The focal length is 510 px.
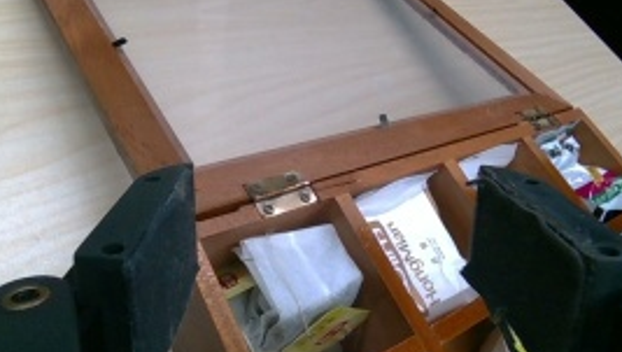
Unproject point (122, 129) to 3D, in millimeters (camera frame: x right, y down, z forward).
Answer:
(-69, -17, 182)

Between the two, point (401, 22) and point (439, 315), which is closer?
point (439, 315)

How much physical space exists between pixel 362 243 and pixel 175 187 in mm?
106

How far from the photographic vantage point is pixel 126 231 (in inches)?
2.91

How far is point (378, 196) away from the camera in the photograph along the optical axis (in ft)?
0.691

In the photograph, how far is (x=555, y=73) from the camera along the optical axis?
17.31 inches

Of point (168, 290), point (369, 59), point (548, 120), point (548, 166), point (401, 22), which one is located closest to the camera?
point (168, 290)

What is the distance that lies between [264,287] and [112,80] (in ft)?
0.341

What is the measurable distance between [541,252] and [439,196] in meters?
0.150

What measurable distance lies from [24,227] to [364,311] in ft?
0.428

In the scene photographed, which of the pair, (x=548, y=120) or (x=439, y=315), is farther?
(x=548, y=120)

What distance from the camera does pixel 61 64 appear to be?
0.772 feet

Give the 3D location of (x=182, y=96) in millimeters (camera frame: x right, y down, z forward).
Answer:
(-65, -40, 254)

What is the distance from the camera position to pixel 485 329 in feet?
0.729

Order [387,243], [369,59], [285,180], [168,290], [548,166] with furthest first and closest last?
[369,59]
[548,166]
[387,243]
[285,180]
[168,290]

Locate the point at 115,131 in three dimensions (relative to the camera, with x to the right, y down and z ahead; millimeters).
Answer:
(-71, -16, 182)

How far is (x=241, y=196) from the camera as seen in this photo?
0.176 metres

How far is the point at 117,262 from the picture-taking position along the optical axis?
6.7 cm

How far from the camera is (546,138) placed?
28.4 cm

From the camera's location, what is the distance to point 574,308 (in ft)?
0.238

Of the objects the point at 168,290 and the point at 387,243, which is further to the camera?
the point at 387,243

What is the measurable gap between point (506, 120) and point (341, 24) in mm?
135
